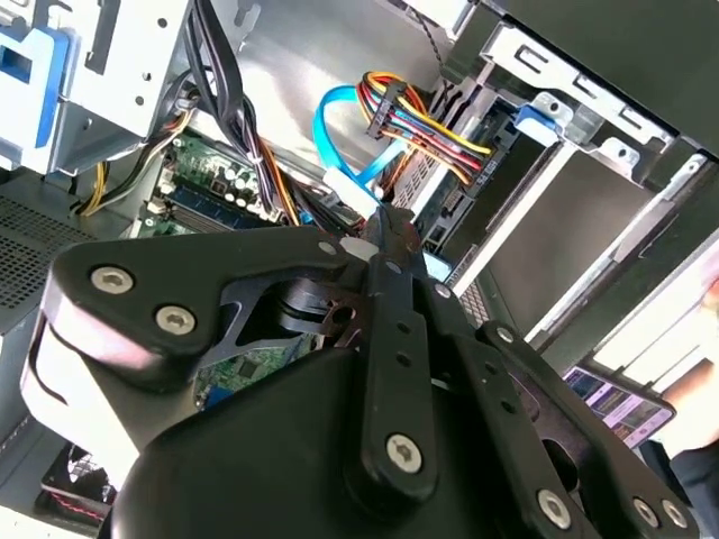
1. Quick one: depth of the spot at pixel (x=472, y=249)? Roughly is fine.
around 21 cm
2. From the camera's viewpoint, is the spot at pixel (x=349, y=501) closer in than the spot at pixel (x=700, y=396)? Write 1 for yes and 0 for no.
1
3. I want to know how far the spot at pixel (x=297, y=440) is from the camera. Roughly is fine.
around 7 cm
4. Measure how far the spot at pixel (x=431, y=144) and the spot at pixel (x=582, y=72) are from each other. Roughly is fine.
around 6 cm
5. Estimate how far the spot at pixel (x=472, y=249) lies from the spot at pixel (x=700, y=396) in the physical scene. Roughly is fine.
around 41 cm
6. Compute the depth of the spot at pixel (x=431, y=144) in camera coordinates. Roughly is fine.
around 18 cm
7. From where the camera sits, does the spot at pixel (x=272, y=25) lie nearer than the spot at pixel (x=582, y=72)? Write 1 for yes and 0 for no.
0
8. Next, the distance between the spot at pixel (x=349, y=501) and the spot at pixel (x=272, y=25). Roughly is fine.
around 32 cm
